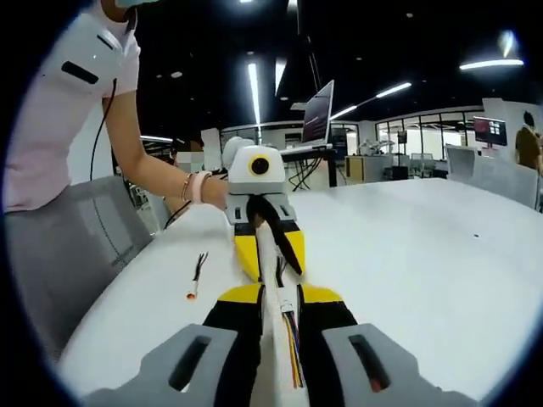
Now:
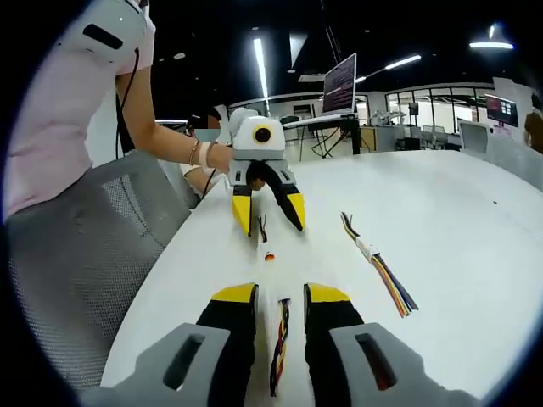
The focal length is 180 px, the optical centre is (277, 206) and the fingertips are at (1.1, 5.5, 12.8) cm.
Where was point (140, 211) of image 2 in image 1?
[109, 231]
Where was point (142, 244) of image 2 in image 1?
[108, 260]
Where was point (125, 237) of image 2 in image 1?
[94, 252]
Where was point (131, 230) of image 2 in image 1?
[100, 246]
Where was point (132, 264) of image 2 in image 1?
[97, 276]
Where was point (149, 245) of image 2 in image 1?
[114, 261]
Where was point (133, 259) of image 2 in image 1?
[99, 271]
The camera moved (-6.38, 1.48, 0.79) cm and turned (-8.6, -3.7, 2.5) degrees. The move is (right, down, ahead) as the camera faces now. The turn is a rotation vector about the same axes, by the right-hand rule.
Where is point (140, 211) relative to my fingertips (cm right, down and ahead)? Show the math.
Match in image 1: (109, 231)
Lens distortion: too large to triangulate
Depth ≈ 22.0 cm
Right of the camera ≈ -21.3 cm
Down from the camera ≈ 0.9 cm
Offset = (right, down, depth) - fingertips = (-21.3, 0.9, 22.0) - (1.1, 5.5, 12.8) = (-22.4, -4.6, 9.2) cm
Between the fingers? no
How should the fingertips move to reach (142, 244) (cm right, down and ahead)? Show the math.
Match in image 1: (108, 260)
Lens distortion: too large to triangulate
Depth ≈ 19.5 cm
Right of the camera ≈ -18.9 cm
Down from the camera ≈ 5.4 cm
Offset = (right, down, depth) - fingertips = (-18.9, 5.4, 19.5) - (1.1, 5.5, 12.8) = (-20.0, -0.1, 6.7) cm
Between the fingers? no
